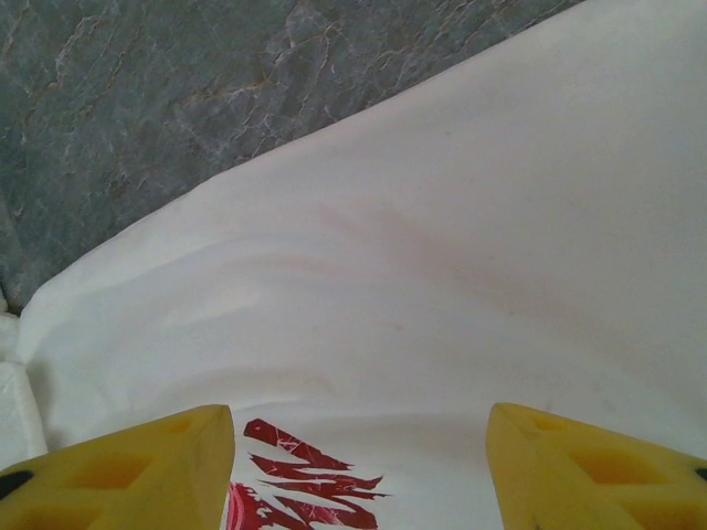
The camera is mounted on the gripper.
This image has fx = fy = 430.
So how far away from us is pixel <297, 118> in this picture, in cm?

16.5 cm

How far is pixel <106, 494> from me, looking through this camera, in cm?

5.8 cm

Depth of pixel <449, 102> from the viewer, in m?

0.141 m

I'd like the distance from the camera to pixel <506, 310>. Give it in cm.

14.3 cm

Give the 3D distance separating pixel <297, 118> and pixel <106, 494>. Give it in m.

0.138 m

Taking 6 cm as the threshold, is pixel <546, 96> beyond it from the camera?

Yes

